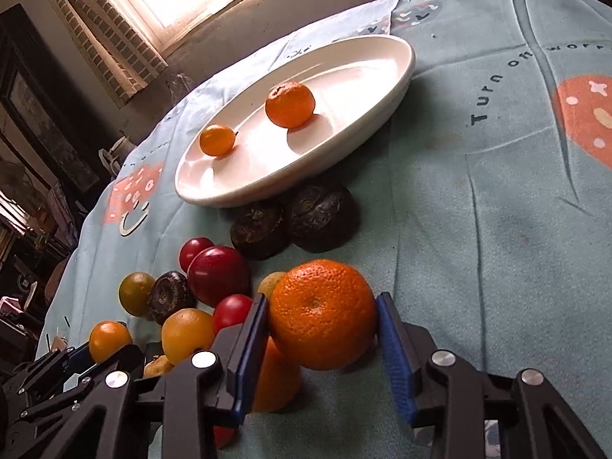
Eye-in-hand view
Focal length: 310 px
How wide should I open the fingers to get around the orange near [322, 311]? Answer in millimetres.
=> 39mm
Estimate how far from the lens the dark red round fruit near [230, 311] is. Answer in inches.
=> 5.9in
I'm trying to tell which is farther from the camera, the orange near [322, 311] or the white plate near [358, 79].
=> the white plate
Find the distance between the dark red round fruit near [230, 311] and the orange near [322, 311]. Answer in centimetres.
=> 7.0cm
